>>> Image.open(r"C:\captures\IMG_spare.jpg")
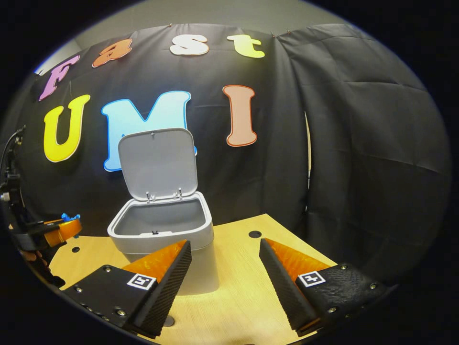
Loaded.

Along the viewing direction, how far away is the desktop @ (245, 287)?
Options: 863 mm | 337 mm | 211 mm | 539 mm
337 mm

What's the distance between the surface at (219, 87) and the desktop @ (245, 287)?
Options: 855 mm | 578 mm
855 mm

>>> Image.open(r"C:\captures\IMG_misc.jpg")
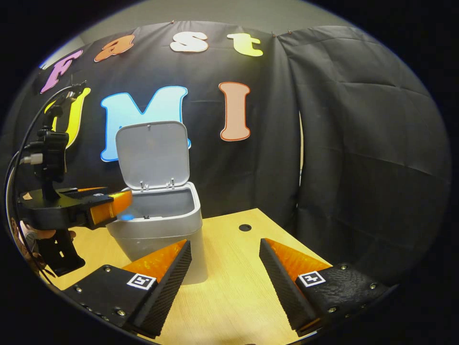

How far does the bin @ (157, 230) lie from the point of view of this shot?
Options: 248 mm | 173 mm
248 mm

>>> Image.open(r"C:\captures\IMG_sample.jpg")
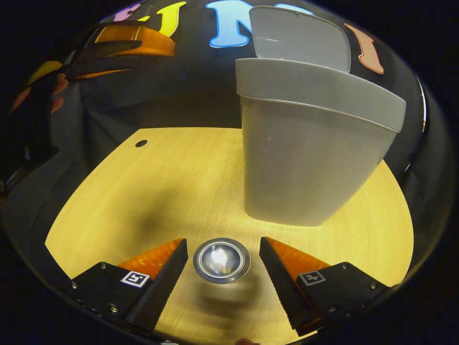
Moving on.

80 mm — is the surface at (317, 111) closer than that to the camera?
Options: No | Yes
No

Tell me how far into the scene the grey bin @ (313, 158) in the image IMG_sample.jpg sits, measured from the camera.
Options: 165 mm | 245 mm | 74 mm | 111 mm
165 mm

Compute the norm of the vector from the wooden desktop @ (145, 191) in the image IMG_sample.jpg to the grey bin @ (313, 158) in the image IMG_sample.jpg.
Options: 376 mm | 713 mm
376 mm

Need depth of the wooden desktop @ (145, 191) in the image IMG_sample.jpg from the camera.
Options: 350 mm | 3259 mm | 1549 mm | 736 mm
350 mm

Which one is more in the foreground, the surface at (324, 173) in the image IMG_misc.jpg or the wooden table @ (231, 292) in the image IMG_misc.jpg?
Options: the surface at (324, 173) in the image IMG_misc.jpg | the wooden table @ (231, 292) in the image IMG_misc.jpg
the wooden table @ (231, 292) in the image IMG_misc.jpg

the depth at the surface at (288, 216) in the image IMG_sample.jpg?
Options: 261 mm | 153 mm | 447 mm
261 mm

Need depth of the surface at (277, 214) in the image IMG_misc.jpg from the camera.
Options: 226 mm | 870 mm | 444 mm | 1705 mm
870 mm

